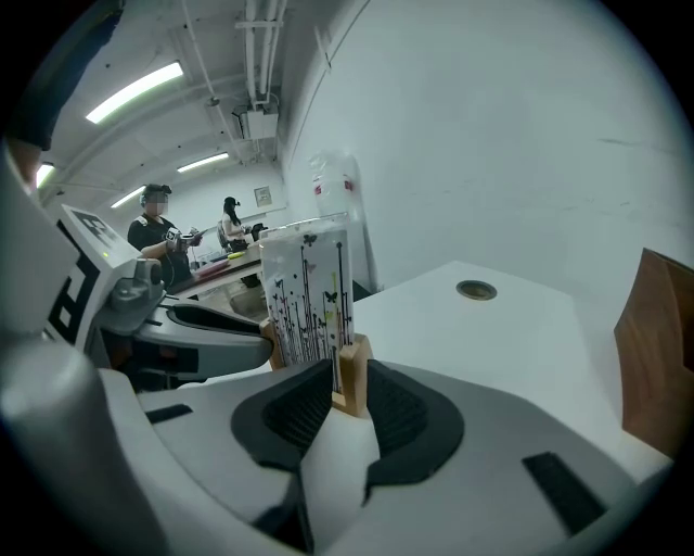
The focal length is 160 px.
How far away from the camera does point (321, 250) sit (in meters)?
0.103

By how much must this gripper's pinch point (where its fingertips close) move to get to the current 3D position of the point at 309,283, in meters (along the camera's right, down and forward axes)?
(-0.019, -0.049, 0.003)

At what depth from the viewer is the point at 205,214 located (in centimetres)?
371.1

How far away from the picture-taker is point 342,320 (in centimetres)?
10.7

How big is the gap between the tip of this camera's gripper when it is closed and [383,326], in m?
0.124

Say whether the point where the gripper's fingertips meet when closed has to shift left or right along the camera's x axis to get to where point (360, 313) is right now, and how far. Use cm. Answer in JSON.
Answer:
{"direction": "right", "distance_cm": 2.6}

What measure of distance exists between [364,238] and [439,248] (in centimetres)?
61.9

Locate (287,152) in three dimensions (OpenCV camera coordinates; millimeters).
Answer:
(-1212, -2531, 2704)

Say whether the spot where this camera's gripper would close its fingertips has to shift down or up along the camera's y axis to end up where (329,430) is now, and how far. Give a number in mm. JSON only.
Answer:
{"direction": "down", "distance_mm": 76}

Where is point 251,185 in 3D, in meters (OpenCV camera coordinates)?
(-2.872, -2.762, 4.040)

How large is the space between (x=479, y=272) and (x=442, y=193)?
37.9 cm

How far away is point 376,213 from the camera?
0.931 m

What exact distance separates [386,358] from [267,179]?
18.401 feet

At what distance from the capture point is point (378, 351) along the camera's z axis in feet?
0.591

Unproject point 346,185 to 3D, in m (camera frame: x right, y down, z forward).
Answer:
(-0.012, -0.623, 1.005)

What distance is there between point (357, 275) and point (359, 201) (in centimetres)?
51.9

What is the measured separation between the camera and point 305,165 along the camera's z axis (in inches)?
77.04

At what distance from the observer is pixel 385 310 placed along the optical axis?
246 millimetres

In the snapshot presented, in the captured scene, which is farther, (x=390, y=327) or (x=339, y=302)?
(x=390, y=327)

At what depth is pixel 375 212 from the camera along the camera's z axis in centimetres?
93.5

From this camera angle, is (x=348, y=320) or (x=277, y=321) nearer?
(x=348, y=320)

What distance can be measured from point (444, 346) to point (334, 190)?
42.36 inches

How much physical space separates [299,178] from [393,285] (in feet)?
8.109

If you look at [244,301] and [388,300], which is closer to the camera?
[388,300]

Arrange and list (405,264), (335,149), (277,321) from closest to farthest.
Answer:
(277,321), (405,264), (335,149)

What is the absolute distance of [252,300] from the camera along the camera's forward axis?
239.9cm

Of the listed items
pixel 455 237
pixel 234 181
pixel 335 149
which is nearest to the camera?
pixel 455 237
